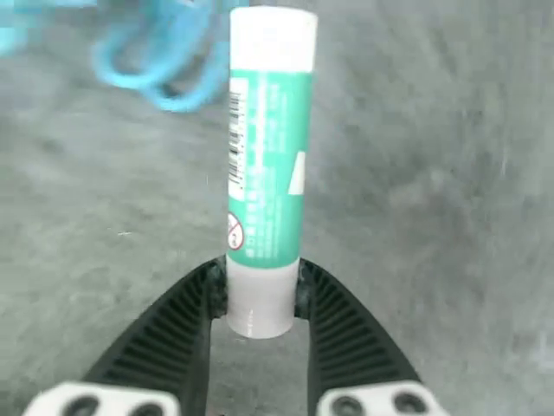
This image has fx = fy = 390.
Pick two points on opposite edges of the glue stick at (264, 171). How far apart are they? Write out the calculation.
Real span ≈ 2.1 cm
Endpoints: (229, 171), (304, 173)
Apparent span = √((304 - 229)² + (173 - 171)²) = 75 px
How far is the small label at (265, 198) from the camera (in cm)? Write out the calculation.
Real span ≈ 5.3 cm
Endpoints: (262, 267), (271, 73)
Apparent span = √((271 - 262)² + (267 - 73)²) = 194 px
Depth = focal length · real span / apparent span = 390 · 5.3 / 194 = 10.7 cm
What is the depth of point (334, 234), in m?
0.21
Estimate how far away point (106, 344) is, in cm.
21.0
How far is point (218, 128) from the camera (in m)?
0.19
